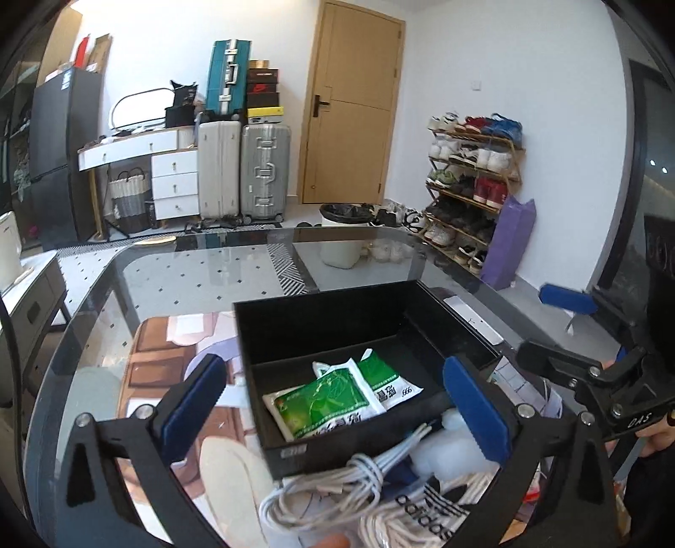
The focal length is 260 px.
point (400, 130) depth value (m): 2.14
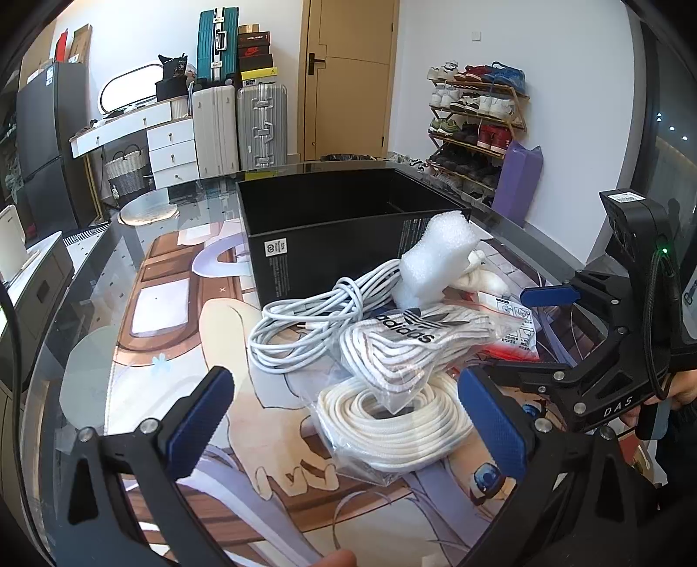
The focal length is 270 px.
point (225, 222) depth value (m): 0.30
